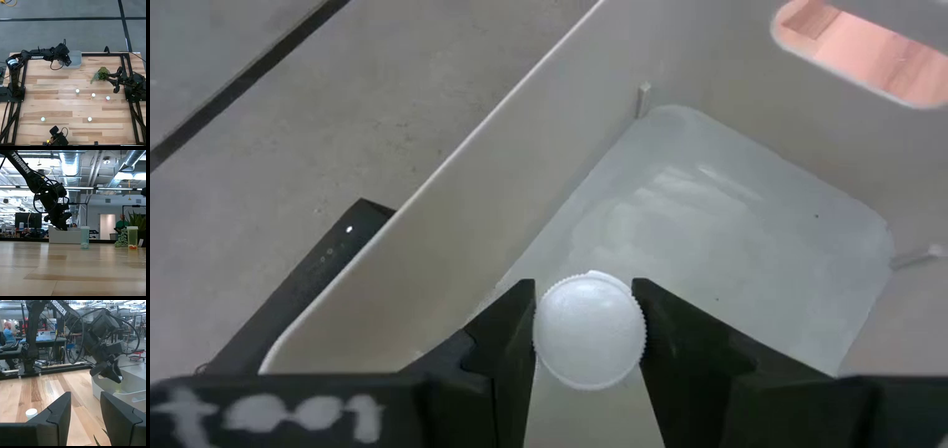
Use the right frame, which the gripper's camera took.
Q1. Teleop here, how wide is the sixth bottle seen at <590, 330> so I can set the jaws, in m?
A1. around 0.025 m

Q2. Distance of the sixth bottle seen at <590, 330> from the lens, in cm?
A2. around 8.7 cm

